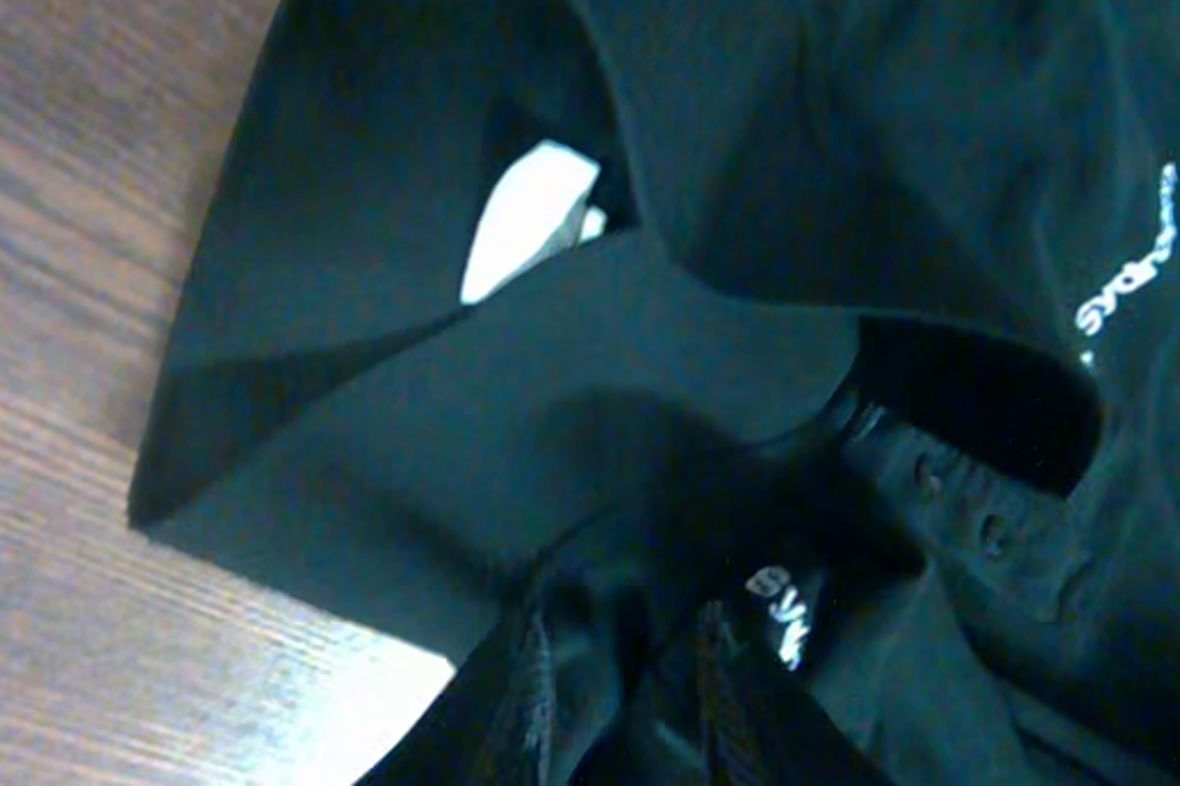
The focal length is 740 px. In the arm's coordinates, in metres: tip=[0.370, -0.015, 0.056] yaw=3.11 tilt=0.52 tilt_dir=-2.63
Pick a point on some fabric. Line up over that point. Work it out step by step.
Fabric: pixel (976, 194)
Going straight down, the gripper lands at: (498, 498)
Error right in the picture ≈ 0.127 m
Error up in the picture ≈ 0.062 m
Picture right, in the arm's axes = (cos(yaw), sin(yaw)) = (cos(3.11), sin(3.11)) = (-1.000, 0.032)
Picture up, in the arm's axes = (-sin(yaw), cos(yaw)) = (-0.032, -1.000)
Move = error right × picture right + error up × picture up = 0.127 × (-1.000, 0.032) + 0.062 × (-0.032, -1.000) = (-0.129, -0.058) m
Goal = tip + move = (0.370, -0.015) + (-0.129, -0.058) = (0.241, -0.073) m
Distance to move = √((-0.129)² + (-0.058)²) = 0.141 m
Already lined up (within 0.02 m)? 0.141 ≥ 0.02, so no
